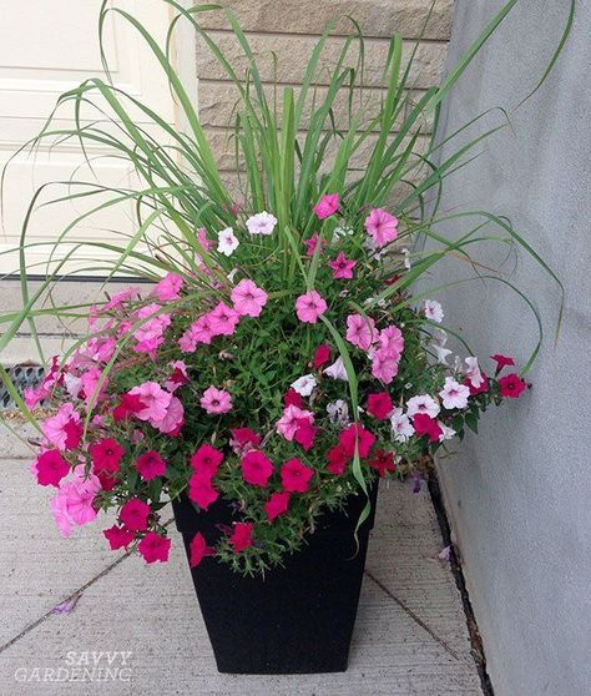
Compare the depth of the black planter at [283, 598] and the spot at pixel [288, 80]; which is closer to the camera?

black planter at [283, 598]

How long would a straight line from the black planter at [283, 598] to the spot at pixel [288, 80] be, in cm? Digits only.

111

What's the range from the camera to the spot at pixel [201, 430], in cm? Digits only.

176

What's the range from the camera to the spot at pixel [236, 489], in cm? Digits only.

168

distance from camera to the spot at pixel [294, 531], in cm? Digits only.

171

